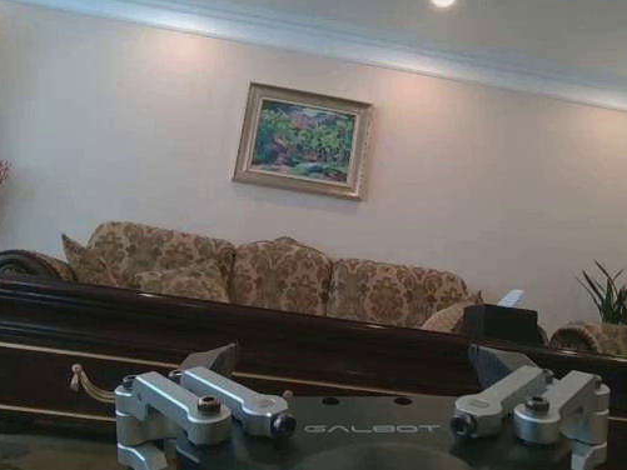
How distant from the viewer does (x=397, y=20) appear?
2979 millimetres

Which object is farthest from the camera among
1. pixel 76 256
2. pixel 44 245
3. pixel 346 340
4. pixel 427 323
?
pixel 44 245

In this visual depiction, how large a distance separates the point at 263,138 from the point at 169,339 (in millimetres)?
2314

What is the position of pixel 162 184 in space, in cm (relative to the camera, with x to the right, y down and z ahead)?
(-86.5, -29.0, 283.4)

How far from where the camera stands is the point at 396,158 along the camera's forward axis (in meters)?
2.987

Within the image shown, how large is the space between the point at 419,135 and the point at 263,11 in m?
1.244

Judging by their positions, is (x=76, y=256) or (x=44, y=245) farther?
(x=44, y=245)

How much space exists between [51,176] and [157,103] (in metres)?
0.724

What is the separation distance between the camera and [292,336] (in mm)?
750

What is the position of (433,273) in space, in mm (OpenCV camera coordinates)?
(638, 203, 2574)

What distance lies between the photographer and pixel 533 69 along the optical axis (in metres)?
3.180

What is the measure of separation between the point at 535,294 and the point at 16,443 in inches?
103.76

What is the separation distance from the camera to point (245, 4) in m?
3.033

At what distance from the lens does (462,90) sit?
3127 millimetres

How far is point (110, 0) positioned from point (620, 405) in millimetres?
3332

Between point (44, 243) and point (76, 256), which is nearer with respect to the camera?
point (76, 256)

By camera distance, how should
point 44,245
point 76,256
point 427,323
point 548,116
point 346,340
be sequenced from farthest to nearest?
point 548,116
point 44,245
point 427,323
point 76,256
point 346,340

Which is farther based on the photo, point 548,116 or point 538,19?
point 548,116

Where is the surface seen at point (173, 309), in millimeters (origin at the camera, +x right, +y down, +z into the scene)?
(-210, 112, 741)

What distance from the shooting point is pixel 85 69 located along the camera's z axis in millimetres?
2939

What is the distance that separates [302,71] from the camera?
3058 millimetres

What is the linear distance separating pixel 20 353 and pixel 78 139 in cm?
241.5

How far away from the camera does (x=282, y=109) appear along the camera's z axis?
2.982 m
